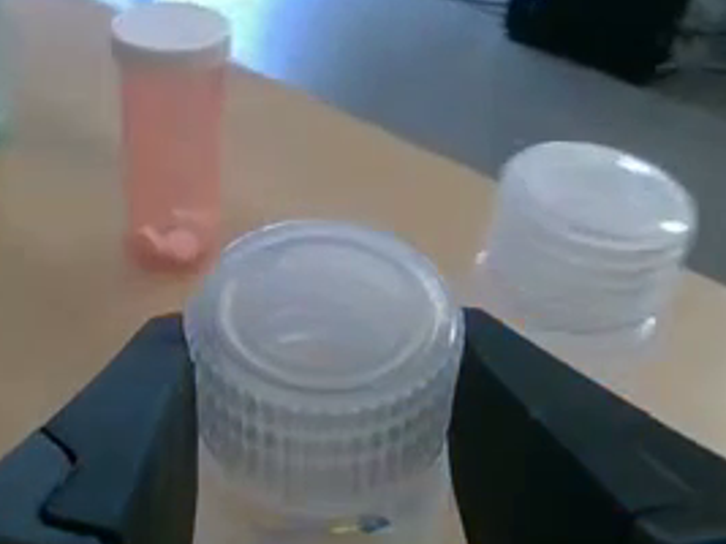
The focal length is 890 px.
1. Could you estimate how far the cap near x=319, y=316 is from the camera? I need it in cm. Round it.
10cm
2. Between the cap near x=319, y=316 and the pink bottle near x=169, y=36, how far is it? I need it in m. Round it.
0.10m
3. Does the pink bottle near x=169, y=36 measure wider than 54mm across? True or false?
false
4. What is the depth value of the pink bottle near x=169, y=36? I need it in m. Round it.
0.19m
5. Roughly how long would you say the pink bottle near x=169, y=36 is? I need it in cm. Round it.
6cm
